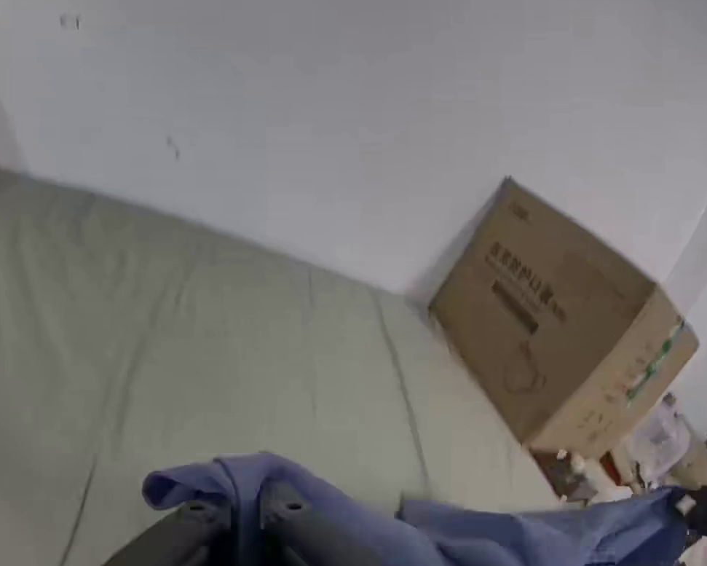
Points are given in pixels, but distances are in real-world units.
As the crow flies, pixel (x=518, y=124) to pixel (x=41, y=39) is 129.5 centimeters.
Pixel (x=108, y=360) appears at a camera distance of 47.9 centimeters.
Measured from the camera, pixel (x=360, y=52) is 93.6 centimeters away.
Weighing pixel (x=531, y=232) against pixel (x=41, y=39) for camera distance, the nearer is pixel (x=41, y=39).
